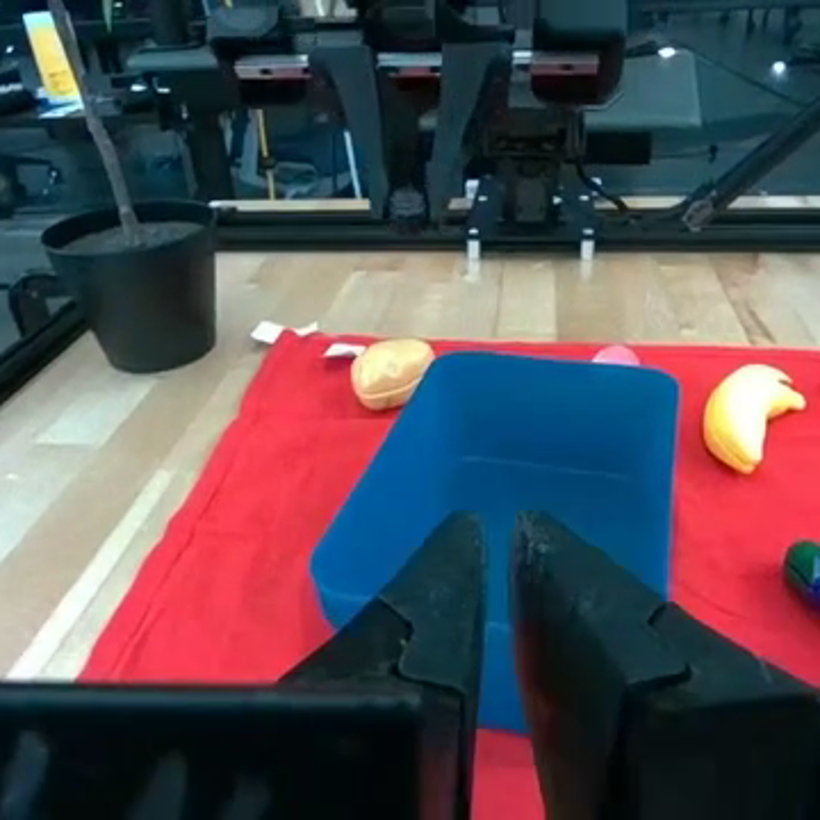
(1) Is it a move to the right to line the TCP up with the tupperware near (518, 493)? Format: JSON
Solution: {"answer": true}
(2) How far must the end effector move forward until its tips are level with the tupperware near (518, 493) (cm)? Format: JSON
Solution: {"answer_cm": 26.4}
